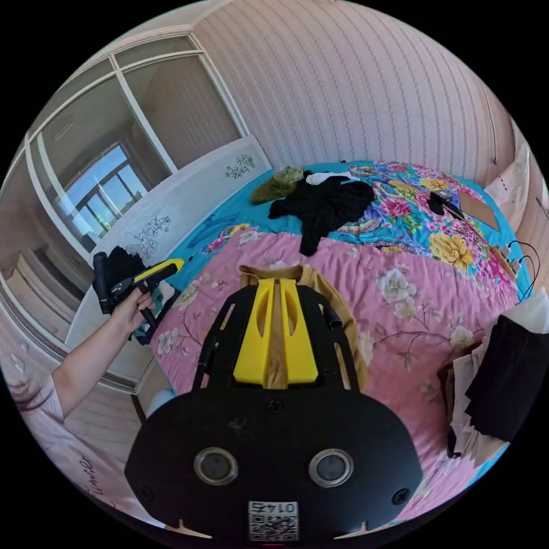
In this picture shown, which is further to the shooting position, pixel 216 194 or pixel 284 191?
pixel 216 194

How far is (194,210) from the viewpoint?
129.7cm

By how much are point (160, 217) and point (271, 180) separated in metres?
1.004

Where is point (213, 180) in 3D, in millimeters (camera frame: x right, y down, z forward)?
(-608, -978, 1346)

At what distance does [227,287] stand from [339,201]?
755 millimetres

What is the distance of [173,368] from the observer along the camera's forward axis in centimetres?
57.3

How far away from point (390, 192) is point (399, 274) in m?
0.691

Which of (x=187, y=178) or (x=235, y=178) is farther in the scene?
(x=235, y=178)

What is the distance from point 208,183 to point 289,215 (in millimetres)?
989

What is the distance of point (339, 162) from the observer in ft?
4.411

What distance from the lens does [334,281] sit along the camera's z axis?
0.557 metres

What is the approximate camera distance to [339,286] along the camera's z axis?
0.527 meters

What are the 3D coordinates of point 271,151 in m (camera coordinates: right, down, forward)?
(-0.031, -1.580, 1.604)

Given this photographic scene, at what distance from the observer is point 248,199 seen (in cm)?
137.9

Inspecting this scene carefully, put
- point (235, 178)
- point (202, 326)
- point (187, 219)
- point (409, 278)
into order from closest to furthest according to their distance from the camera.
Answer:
point (409, 278) → point (202, 326) → point (187, 219) → point (235, 178)

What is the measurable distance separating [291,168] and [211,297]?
119.4cm

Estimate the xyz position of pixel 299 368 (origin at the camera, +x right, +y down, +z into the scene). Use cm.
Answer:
(1.1, 3.8, 6.2)

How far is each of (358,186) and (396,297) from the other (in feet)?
2.508

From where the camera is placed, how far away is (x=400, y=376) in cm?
30.8

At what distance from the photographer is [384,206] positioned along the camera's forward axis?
2.393ft

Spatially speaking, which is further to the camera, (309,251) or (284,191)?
(284,191)

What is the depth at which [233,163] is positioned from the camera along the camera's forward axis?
1.446 metres

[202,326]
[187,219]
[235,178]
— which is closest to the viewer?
[202,326]
